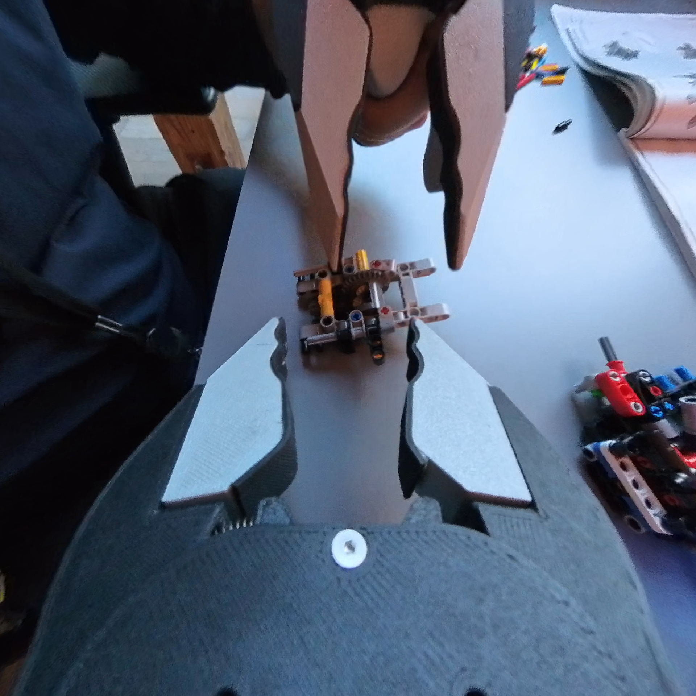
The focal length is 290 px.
What distance separates the spot at pixel (691, 438) from the camera?
Answer:
about 134 mm
The assembly at pixel (369, 301) is how far from the camera?
Answer:
about 172 mm
Which is nearer to us in this shot, the open booklet at pixel (640, 75) or the spot at pixel (342, 398)?
Answer:
the spot at pixel (342, 398)
the depth at the spot at pixel (27, 172)?
Answer:
about 155 mm
Under 360 mm from the camera, the spot at pixel (287, 498)?
Answer:
yes
If I'm looking through this camera, how far away is the spot at pixel (565, 295)?
Answer:
about 197 mm
